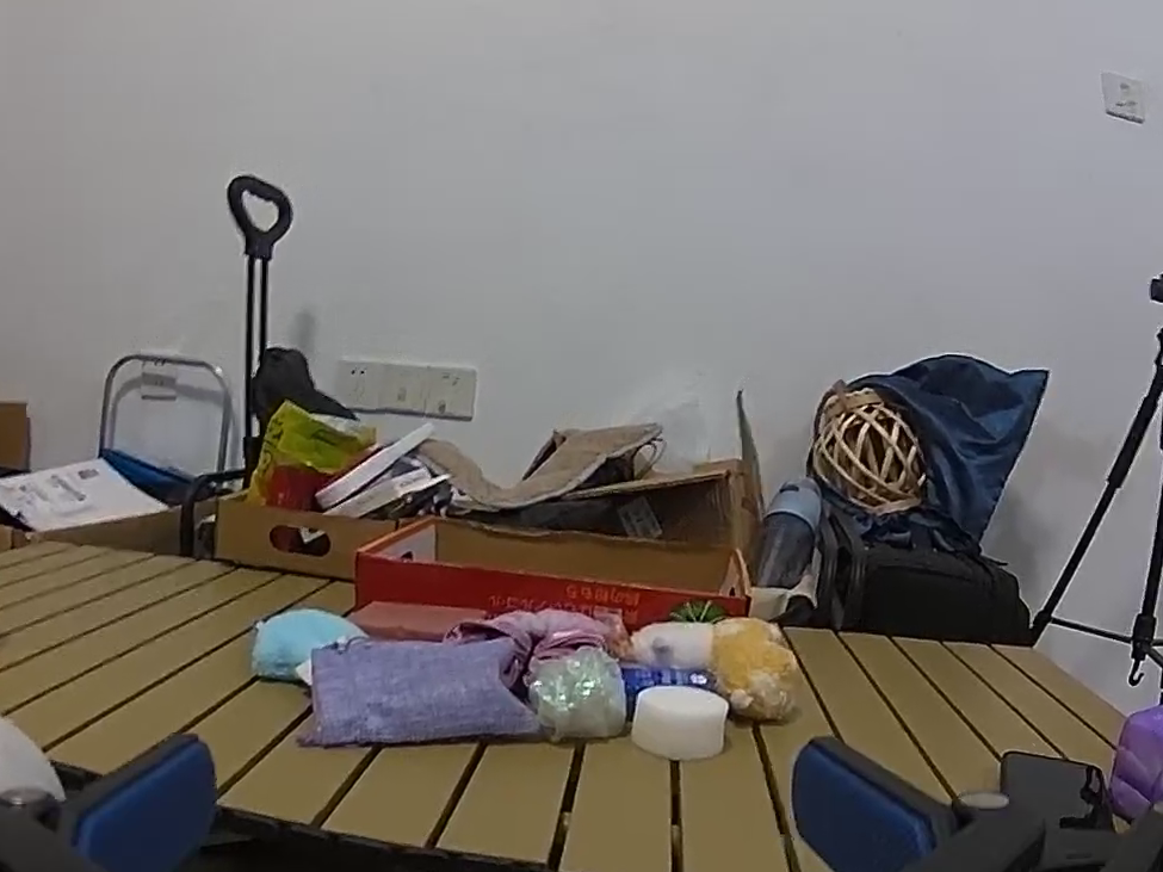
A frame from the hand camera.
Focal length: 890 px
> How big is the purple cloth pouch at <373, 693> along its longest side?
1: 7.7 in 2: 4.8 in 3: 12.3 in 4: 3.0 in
2
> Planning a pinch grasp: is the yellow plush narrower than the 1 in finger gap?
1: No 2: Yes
1
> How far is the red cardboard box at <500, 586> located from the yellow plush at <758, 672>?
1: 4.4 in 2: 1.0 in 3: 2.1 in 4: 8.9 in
4
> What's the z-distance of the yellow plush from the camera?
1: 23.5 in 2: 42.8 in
1
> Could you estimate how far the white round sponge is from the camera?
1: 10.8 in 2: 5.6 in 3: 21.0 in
3
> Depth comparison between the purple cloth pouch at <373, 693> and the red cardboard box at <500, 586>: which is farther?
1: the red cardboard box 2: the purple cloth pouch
1
